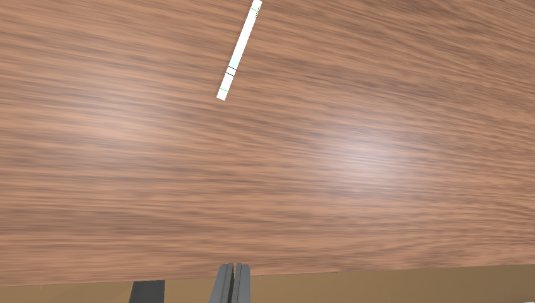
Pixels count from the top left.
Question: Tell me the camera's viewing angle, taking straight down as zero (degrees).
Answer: 19

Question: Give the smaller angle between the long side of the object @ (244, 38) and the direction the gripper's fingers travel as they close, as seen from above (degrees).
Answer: 69

